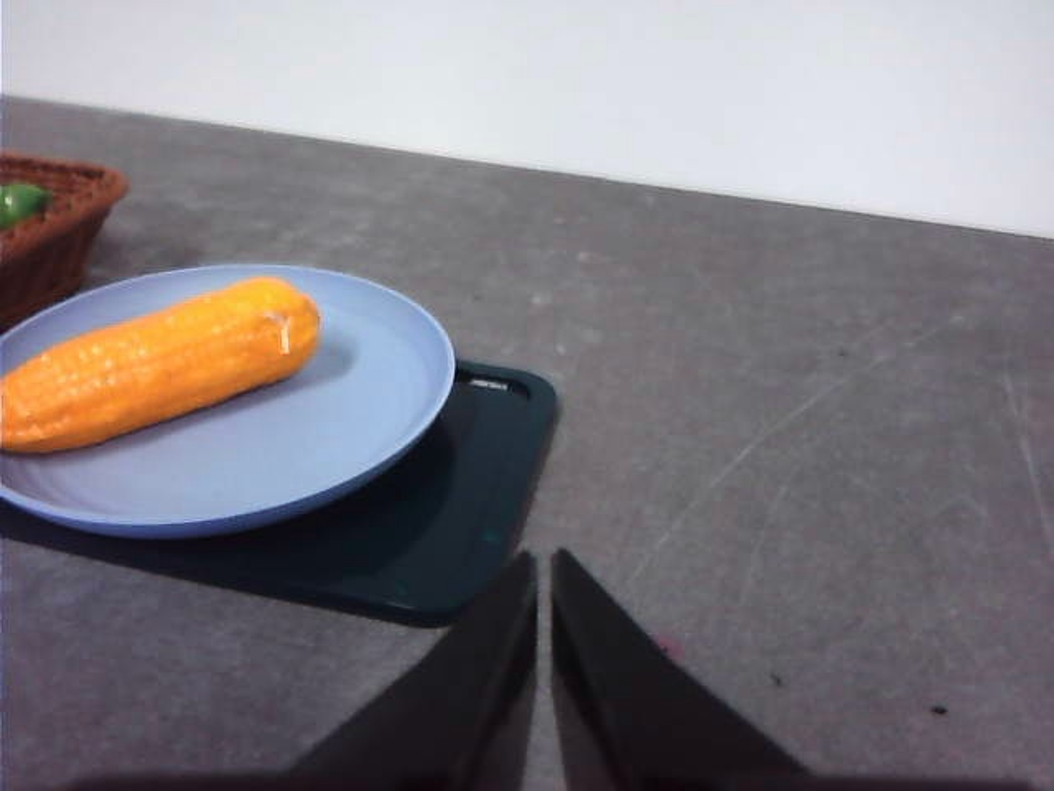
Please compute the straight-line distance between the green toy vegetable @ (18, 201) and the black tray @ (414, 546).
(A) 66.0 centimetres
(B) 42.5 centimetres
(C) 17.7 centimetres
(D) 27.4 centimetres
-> D
